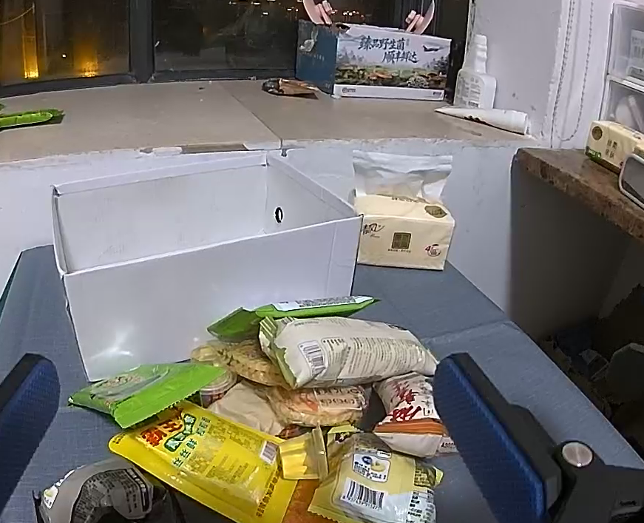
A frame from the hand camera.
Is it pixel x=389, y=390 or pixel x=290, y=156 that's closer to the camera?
The nearer to the camera, of pixel x=389, y=390 and pixel x=290, y=156, is pixel x=389, y=390.

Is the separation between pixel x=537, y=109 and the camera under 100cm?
Yes

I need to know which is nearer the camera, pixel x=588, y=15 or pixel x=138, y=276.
Of pixel x=588, y=15 and pixel x=138, y=276, the shallower in depth is pixel x=138, y=276.

